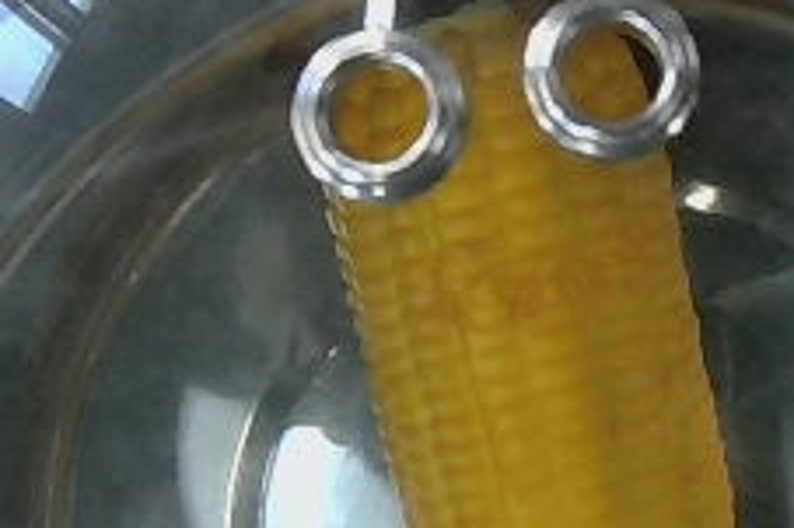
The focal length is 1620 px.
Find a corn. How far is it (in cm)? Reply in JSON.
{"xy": [526, 295], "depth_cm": 22.1}
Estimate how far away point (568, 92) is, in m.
0.208
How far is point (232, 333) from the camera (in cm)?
25.2
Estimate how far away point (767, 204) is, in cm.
27.4
